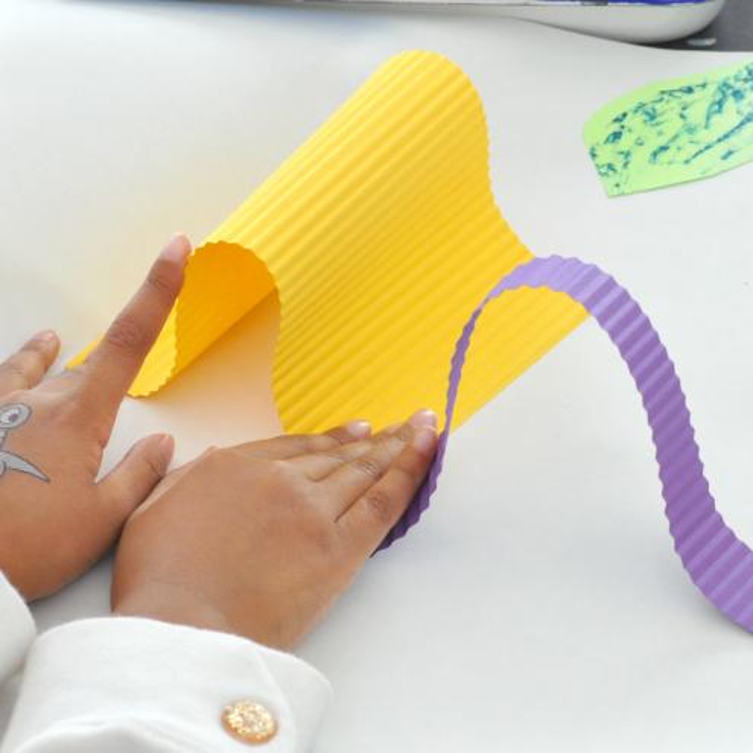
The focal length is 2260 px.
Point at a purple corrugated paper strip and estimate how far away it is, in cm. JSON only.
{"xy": [673, 451], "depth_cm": 85.3}
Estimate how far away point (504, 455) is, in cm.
88.8
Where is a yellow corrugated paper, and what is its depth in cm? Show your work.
Pixel: (373, 262)
Edge pixels: (145, 394), (487, 148)
Span in pixels = √((487 - 145)² + (394 - 148)²) = 421 px
Actual span ≈ 17.4 cm
Depth = focal length × actual span / span in pixels = 2260 × 17.4 / 421 = 93.4 cm
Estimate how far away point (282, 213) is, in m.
0.92
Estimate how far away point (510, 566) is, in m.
0.85
